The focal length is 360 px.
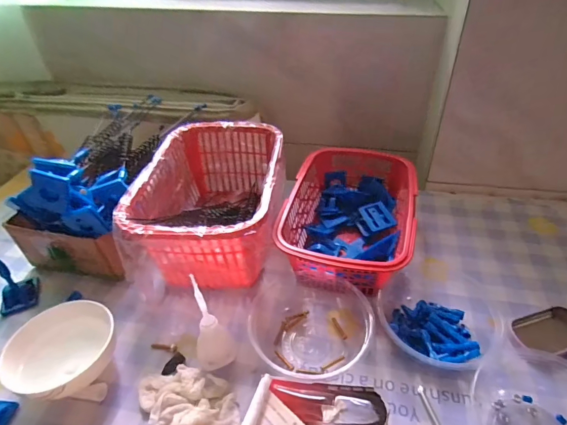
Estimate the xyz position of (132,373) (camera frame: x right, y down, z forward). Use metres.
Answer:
(-0.143, 0.154, 0.357)

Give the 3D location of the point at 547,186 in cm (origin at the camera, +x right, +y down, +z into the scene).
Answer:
(38.9, -3.8, 50.8)

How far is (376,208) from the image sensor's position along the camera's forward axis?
48.3cm

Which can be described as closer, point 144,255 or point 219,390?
point 219,390

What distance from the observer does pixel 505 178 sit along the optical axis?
1.694 ft

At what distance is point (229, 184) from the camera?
56.2cm

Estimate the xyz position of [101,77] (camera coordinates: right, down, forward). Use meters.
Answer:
(-0.362, -0.271, 0.752)

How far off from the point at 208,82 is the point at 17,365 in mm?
676

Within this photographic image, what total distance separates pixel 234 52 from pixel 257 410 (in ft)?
2.47

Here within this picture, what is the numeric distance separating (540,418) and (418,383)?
0.10 meters

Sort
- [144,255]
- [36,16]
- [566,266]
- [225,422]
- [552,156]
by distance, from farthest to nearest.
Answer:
[36,16] > [552,156] > [566,266] > [144,255] > [225,422]

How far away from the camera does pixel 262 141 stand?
518 mm

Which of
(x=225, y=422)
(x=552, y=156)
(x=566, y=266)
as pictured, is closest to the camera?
(x=225, y=422)

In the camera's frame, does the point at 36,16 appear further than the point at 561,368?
Yes

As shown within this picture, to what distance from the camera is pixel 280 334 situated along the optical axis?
0.37 m

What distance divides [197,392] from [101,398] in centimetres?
8.6

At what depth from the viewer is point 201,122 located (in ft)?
1.70

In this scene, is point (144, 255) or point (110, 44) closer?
point (144, 255)

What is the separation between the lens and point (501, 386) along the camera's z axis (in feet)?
1.03

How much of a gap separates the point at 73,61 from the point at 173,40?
19.7cm

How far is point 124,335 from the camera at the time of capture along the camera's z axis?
0.39m

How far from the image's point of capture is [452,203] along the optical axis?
20.70 inches
